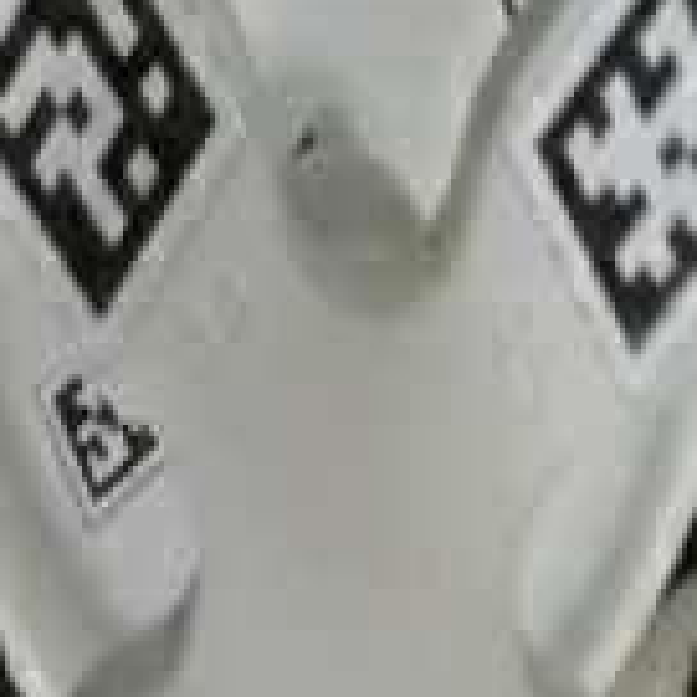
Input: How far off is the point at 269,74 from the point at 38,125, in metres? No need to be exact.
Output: approx 0.11 m
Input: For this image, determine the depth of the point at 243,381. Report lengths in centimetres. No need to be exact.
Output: The camera is 9 cm from the point at 243,381.
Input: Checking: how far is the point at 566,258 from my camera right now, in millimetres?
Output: Roughly 94 mm from the viewpoint.
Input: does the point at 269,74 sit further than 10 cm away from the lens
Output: yes
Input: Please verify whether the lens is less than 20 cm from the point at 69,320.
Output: yes
